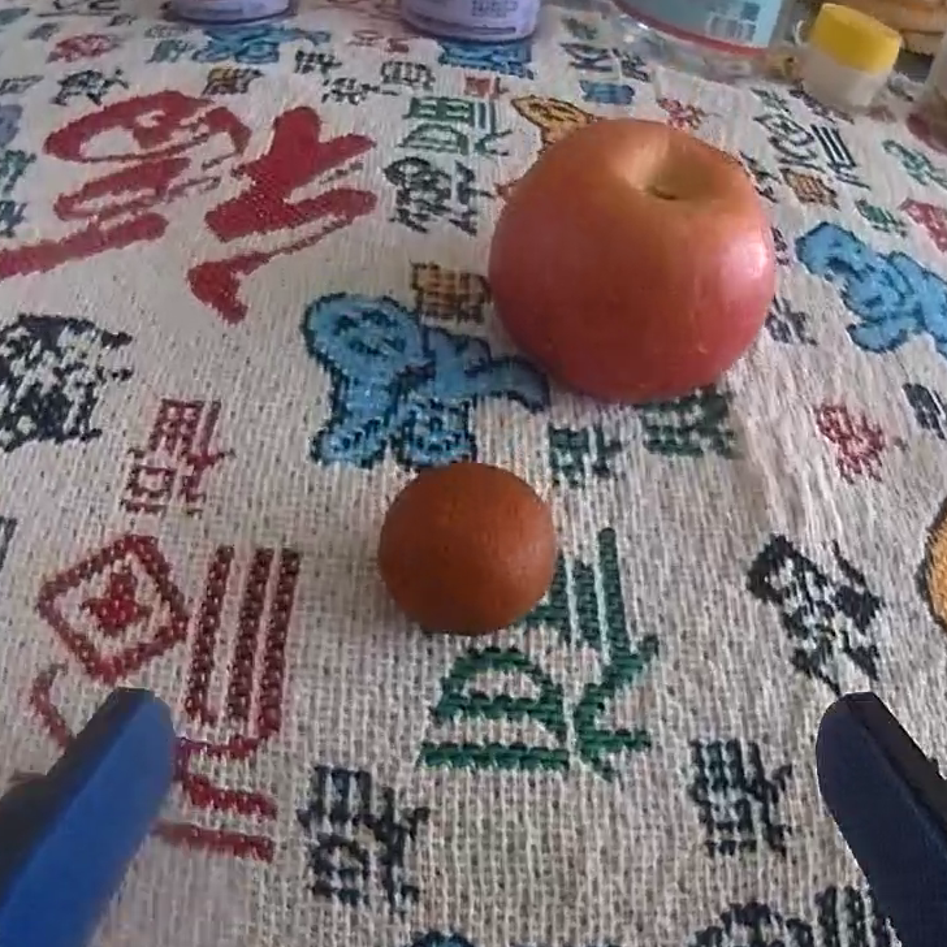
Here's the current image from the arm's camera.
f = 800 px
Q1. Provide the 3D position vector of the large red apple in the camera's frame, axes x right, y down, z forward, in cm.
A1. (2.9, -4.5, 16.2)

